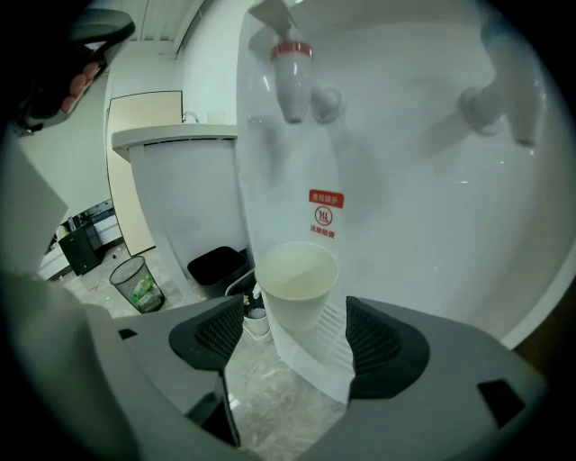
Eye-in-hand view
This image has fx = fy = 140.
**Which is at a greater distance from the camera, the spot at column 193, row 285 or the spot at column 231, row 131?**
the spot at column 193, row 285

**Range to the spot at column 191, row 286? Measure in cm.**
around 52.4 centimeters

**what's the real distance the spot at column 192, row 184 to the spot at column 236, row 181
Measure in cm.**
around 20.2 centimeters

